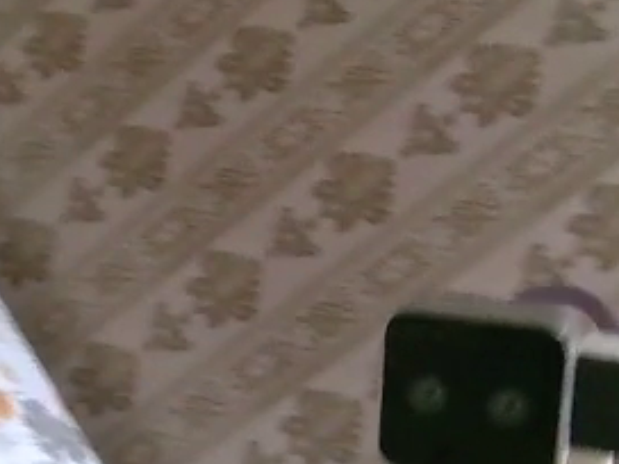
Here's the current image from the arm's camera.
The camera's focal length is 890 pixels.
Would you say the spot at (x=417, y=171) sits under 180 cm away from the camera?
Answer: Yes.
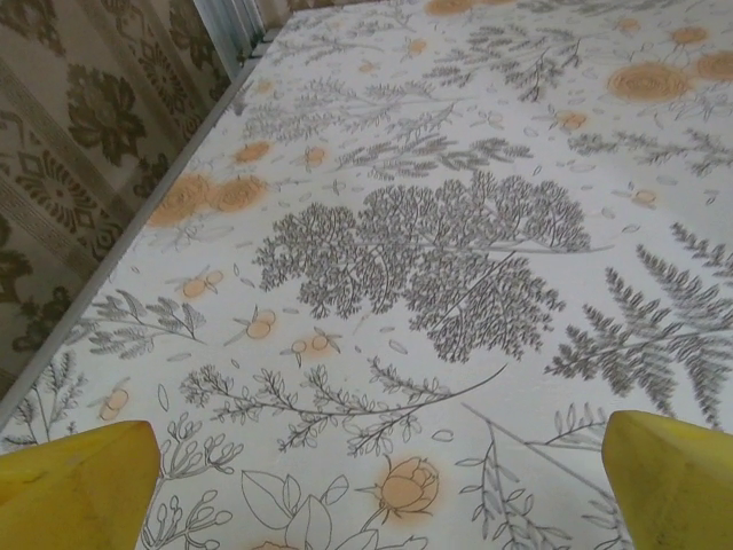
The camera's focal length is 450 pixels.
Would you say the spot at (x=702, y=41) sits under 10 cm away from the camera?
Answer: No.
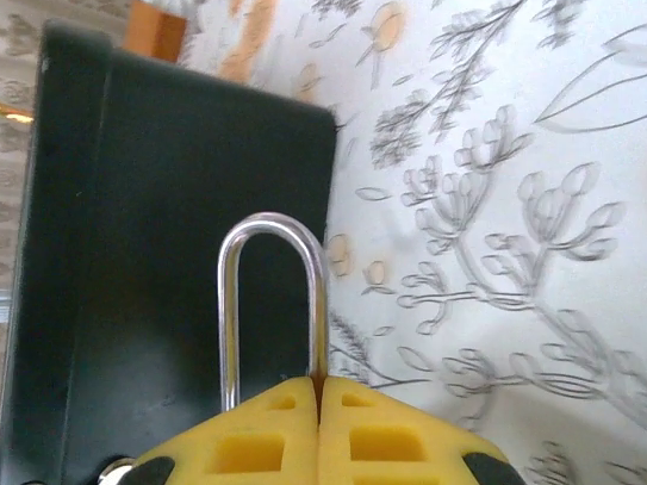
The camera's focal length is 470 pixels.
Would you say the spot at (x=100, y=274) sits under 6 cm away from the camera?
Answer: No.
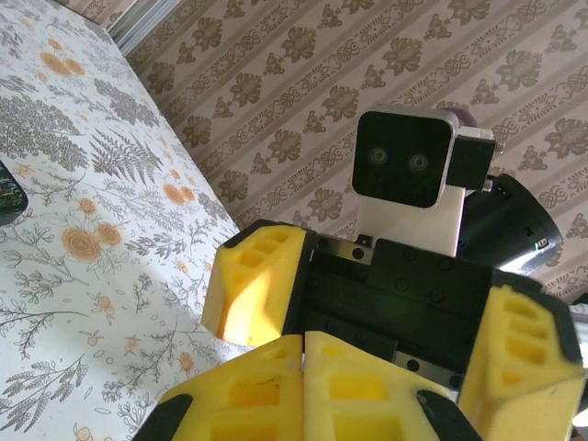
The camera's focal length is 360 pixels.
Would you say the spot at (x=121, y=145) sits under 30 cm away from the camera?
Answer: No.
